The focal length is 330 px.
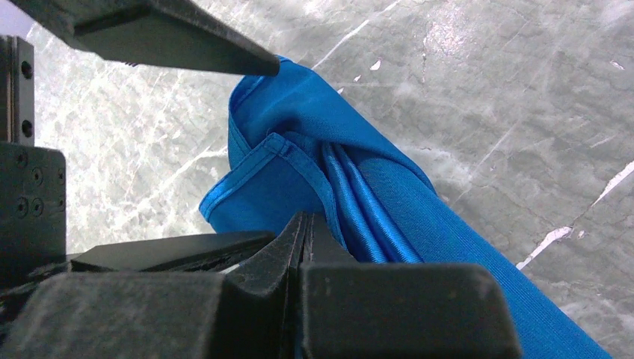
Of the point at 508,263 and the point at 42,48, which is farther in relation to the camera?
the point at 42,48

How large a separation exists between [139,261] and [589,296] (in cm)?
14.4

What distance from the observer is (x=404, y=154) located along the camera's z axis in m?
0.14

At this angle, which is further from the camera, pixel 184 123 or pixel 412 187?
pixel 184 123

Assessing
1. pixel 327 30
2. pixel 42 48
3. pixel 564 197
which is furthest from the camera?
pixel 42 48

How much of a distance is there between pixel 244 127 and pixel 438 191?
0.09 m

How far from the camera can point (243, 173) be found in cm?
15.5

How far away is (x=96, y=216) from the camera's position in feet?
0.86

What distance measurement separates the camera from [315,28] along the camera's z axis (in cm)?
17.3

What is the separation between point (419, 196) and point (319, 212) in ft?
0.14

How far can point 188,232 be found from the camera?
0.21 meters

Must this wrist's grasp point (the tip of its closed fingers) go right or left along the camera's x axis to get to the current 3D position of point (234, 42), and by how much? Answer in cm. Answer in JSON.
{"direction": "left", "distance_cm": 2.5}

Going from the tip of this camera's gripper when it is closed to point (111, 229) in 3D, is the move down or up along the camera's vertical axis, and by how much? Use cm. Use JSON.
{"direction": "down", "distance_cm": 2.2}

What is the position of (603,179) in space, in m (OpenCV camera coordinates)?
(0.095, 0.001, 0.108)

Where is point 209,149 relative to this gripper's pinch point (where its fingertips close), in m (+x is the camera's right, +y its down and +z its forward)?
(-0.065, -0.037, 0.055)

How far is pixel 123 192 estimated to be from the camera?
0.25m

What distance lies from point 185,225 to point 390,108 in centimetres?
14.8

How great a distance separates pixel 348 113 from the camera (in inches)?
5.56

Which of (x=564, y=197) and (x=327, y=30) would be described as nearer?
(x=564, y=197)

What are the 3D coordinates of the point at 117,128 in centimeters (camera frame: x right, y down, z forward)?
(-16.6, -4.0, 26.0)

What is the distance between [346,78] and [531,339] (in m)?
0.13

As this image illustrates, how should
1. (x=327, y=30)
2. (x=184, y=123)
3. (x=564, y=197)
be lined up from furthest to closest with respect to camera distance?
(x=184, y=123) > (x=327, y=30) > (x=564, y=197)

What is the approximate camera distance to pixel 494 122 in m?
0.13

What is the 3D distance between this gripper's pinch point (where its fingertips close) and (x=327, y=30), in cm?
9.8

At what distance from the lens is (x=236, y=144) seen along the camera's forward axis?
0.521 feet

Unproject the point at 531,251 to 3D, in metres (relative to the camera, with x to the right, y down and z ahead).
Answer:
(0.075, 0.027, 0.116)

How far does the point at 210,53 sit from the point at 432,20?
9.6 centimetres
